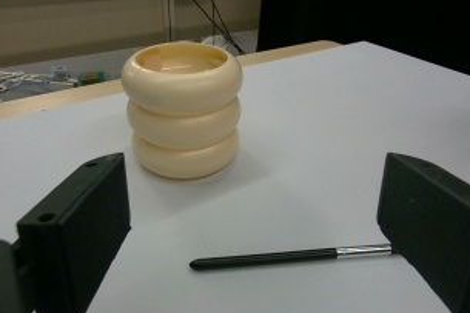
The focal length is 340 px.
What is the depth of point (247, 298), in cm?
20.6
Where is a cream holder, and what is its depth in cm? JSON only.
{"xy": [181, 76], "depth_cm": 25.1}
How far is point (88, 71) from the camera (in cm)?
205.7
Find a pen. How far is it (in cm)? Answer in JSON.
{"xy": [376, 250], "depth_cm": 23.7}
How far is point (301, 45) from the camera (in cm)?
70.4
